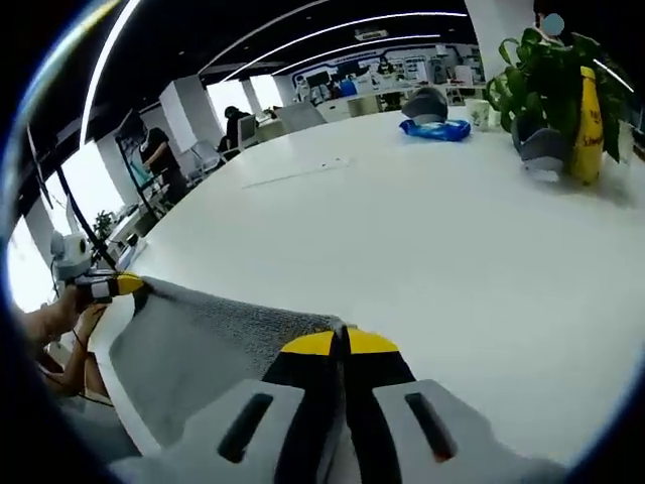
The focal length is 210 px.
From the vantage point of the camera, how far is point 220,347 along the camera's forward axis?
0.469 feet

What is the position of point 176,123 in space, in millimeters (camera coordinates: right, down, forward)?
(-3231, -2286, 3046)

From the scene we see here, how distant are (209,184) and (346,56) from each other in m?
6.038

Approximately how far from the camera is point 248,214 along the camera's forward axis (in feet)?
1.187

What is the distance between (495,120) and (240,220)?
24.13 inches

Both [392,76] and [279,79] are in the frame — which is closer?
[392,76]

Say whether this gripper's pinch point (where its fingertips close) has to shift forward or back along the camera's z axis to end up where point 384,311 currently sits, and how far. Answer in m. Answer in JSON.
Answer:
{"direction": "forward", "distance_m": 0.026}

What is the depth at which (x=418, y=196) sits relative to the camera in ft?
0.848

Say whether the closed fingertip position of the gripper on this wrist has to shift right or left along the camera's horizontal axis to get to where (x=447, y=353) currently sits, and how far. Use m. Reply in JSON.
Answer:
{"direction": "right", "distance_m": 0.065}

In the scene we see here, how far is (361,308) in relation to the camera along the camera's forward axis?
162 mm

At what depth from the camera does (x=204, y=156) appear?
2.674 metres

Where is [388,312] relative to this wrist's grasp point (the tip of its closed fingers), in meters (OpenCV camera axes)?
(0.031, 0.004, 0.025)

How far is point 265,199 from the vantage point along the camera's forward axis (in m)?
0.391

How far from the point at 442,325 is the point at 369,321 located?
0.056 m

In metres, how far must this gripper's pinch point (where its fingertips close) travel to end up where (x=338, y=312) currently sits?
0.038

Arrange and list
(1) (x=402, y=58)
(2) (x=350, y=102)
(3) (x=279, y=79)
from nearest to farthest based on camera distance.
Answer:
(2) (x=350, y=102), (1) (x=402, y=58), (3) (x=279, y=79)

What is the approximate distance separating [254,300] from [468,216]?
245mm

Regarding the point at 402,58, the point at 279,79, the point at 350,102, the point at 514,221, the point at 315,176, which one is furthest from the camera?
the point at 279,79

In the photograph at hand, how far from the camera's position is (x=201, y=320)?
0.167 metres

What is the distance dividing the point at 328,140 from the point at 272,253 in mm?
483

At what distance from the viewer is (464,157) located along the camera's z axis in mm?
311

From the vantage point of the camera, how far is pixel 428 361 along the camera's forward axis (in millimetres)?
112

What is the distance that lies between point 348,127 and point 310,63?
240.52 inches

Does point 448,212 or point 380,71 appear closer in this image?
point 448,212

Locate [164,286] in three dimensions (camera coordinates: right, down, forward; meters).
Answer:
(-0.214, 0.066, 0.201)

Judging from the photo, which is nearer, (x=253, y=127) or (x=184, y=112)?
(x=253, y=127)

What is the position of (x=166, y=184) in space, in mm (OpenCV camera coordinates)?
(-1879, -568, 1805)
